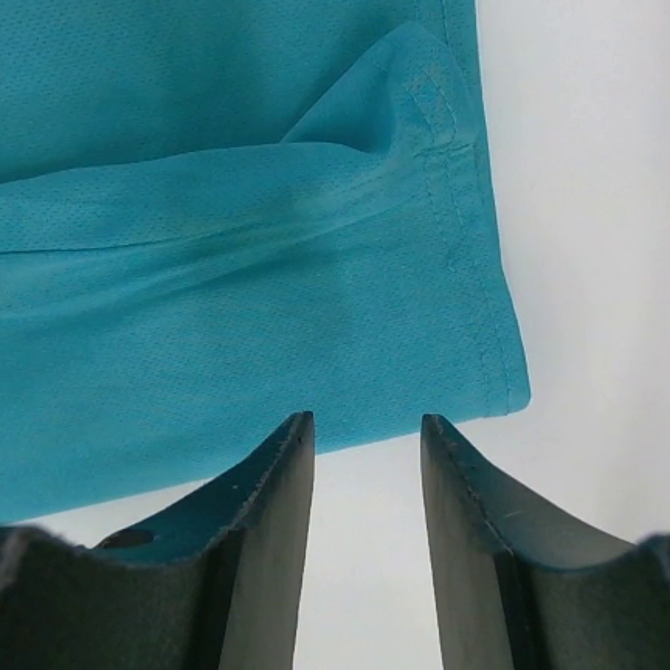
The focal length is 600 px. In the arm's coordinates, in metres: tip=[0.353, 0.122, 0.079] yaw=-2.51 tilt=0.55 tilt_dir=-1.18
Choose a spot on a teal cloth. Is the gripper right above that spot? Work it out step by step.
Teal cloth: pixel (76, 279)
Spot straight below the gripper: (342, 341)
Gap right in the picture ≈ -0.083 m
Gap up in the picture ≈ 0.026 m
Picture right, in the arm's axes = (cos(yaw), sin(yaw)) = (cos(-2.51), sin(-2.51)) = (-0.807, -0.590)
Picture up, in the arm's axes = (-sin(yaw), cos(yaw)) = (0.590, -0.807)
Move = gap right × picture right + gap up × picture up = -0.083 × (-0.807, -0.590) + 0.026 × (0.590, -0.807) = (0.082, 0.028) m
Goal = tip + move = (0.353, 0.122) + (0.082, 0.028) = (0.435, 0.150) m
Distance to move = √(0.082² + 0.028²) = 0.087 m
Lined up (within 0.02 m)? 0.087 ≥ 0.02, so no
